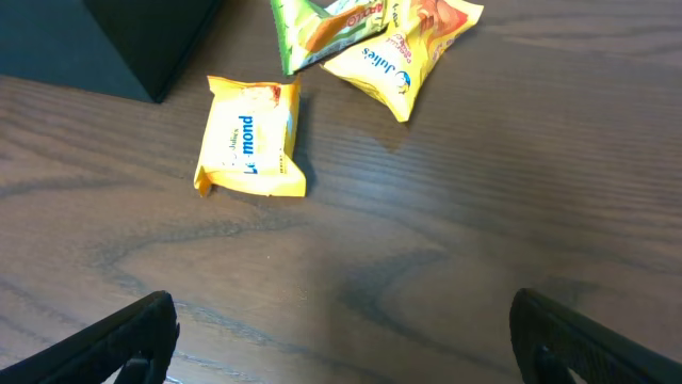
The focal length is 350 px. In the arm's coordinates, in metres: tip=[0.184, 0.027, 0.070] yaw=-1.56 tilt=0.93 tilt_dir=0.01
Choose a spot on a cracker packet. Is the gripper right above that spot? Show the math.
Cracker packet: pixel (318, 30)
Going straight down, the gripper lands at: (338, 343)
Error right in the picture ≈ -0.015 m
Error up in the picture ≈ 0.186 m
Picture right, in the arm's axes = (cos(yaw), sin(yaw)) = (cos(-1.56), sin(-1.56)) = (0.011, -1.000)
Picture up, in the arm's axes = (-sin(yaw), cos(yaw)) = (1.000, 0.011)
Move = error right · picture right + error up · picture up = -0.015 · (0.011, -1.000) + 0.186 · (1.000, 0.011) = (0.186, 0.017) m
New position = tip + move = (0.184, 0.027) + (0.186, 0.017) = (0.370, 0.044) m
Length of the move = √(0.186² + 0.017²) = 0.187 m
Lined up (within 0.02 m)? 0.187 ≥ 0.02, so no
